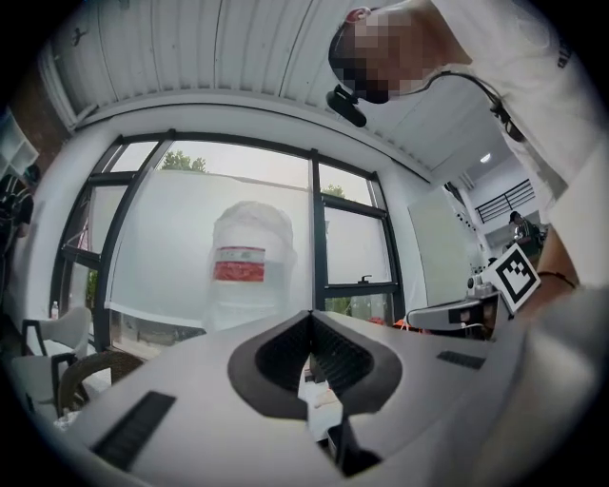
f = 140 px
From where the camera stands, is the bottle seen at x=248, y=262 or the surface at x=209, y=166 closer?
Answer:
bottle seen at x=248, y=262
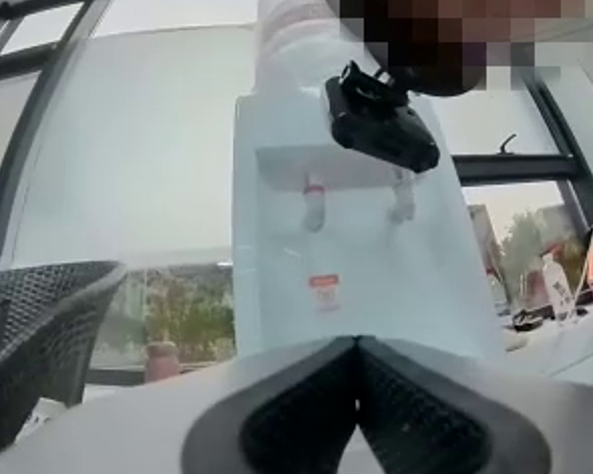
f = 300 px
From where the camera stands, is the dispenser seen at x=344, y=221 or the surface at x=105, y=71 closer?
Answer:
dispenser seen at x=344, y=221
